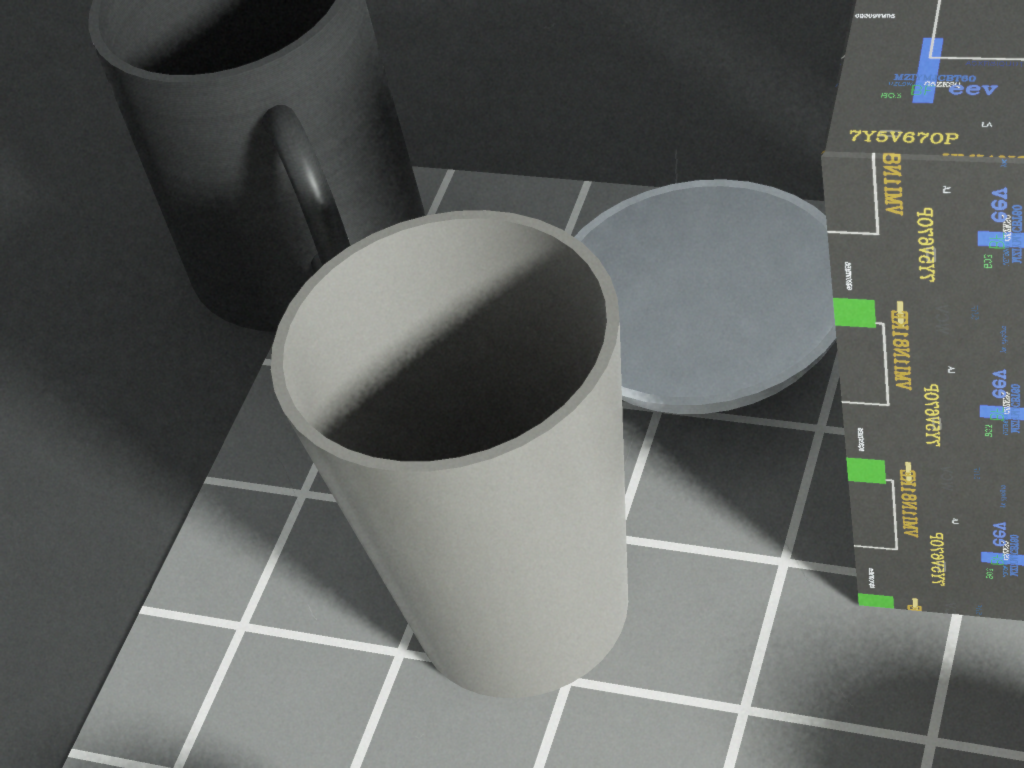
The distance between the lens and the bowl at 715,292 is 64 cm.
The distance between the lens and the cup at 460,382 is 56 cm.
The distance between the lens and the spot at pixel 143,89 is 60 cm.
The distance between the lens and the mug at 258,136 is 61 cm.
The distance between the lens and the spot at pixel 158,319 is 69 cm.
